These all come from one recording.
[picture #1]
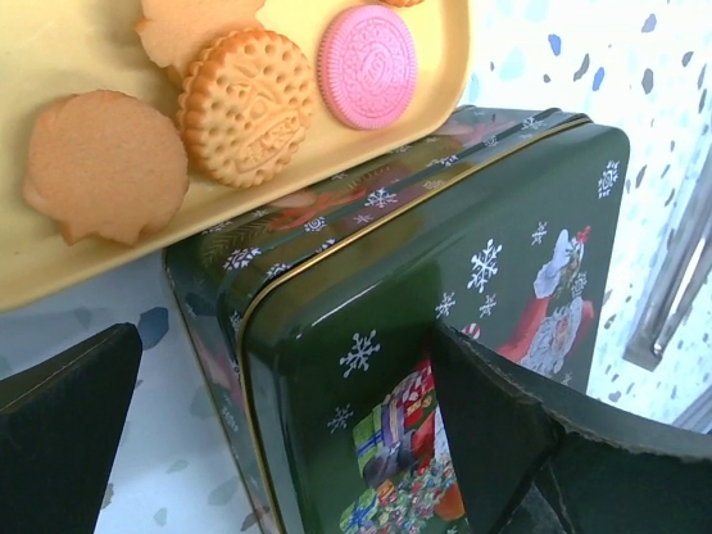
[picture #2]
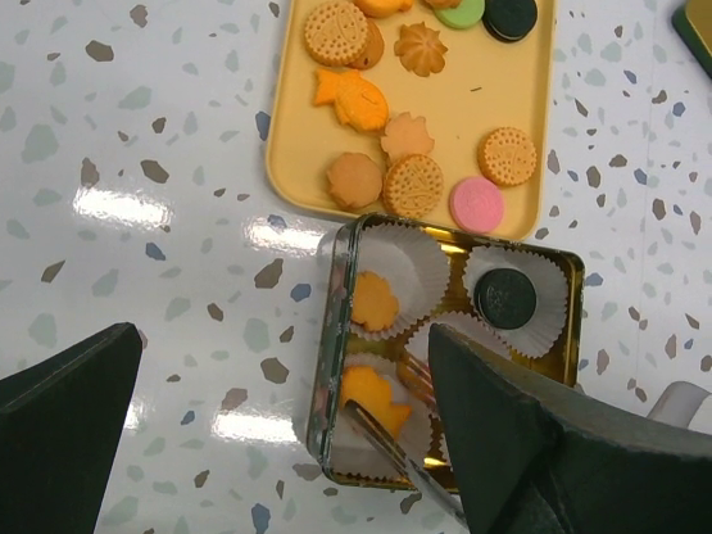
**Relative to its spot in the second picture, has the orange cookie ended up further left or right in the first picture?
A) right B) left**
B

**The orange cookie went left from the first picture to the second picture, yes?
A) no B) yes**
A

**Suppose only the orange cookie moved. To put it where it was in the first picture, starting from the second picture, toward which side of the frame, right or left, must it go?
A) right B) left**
B

